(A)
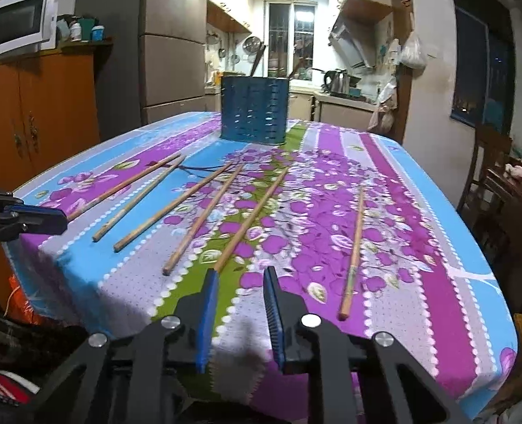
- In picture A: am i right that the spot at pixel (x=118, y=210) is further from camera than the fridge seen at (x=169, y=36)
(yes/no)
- No.
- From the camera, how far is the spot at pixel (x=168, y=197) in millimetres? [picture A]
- 282 millimeters.
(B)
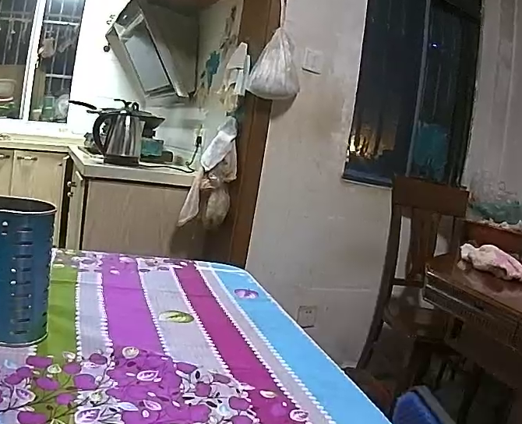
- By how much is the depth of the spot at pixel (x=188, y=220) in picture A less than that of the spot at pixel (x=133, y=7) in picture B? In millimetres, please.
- 2132 millimeters.
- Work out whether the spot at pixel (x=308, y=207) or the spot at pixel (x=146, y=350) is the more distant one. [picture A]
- The spot at pixel (x=308, y=207).
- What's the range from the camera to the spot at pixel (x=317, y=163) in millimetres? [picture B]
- 1815 millimeters.
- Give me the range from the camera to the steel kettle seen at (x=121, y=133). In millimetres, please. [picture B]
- 1906 millimeters.
